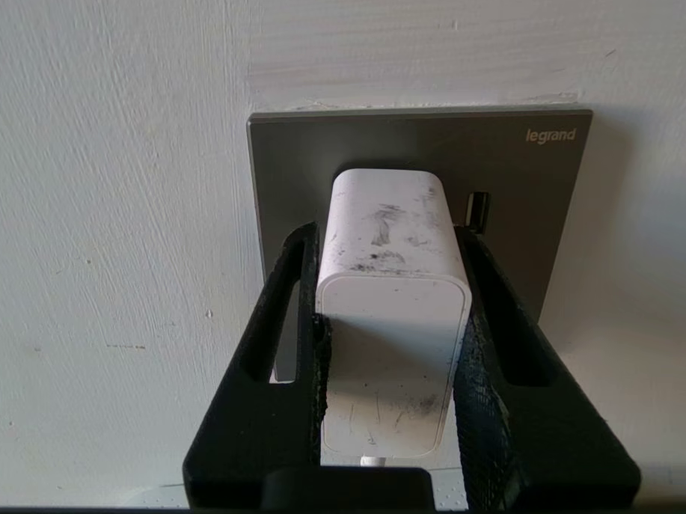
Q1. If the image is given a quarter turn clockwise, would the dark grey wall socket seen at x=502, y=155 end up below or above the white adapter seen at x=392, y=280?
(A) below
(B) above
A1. (A) below

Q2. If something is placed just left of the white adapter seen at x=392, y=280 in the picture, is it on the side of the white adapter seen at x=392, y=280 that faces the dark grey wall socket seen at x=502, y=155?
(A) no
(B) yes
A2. (A) no

